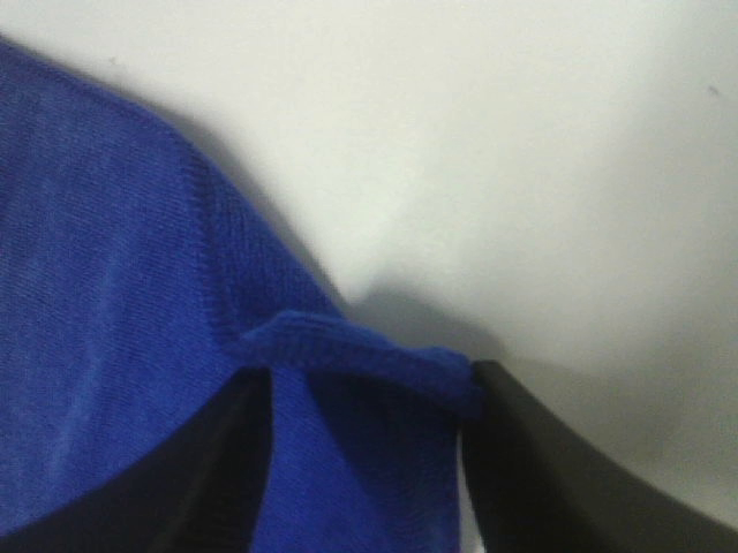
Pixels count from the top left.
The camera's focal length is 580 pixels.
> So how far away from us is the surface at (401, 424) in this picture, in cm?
12.4 cm
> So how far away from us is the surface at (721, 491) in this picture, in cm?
11.4 cm
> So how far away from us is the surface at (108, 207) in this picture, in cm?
14.6 cm
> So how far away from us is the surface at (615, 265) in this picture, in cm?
11.6 cm
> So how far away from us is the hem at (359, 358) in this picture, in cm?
11.3 cm
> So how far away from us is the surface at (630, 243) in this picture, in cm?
11.5 cm
